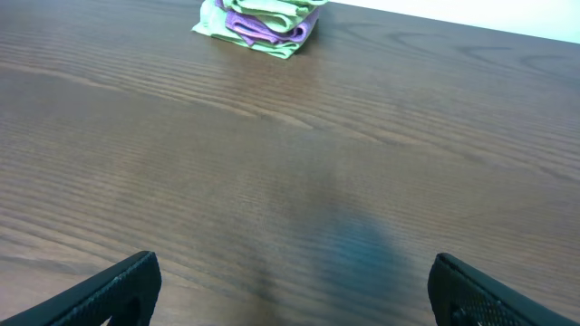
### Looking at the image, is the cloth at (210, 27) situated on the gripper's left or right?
Left.

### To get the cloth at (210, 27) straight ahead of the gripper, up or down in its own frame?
Up.

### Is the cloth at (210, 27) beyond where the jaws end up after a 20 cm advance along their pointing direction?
Yes.

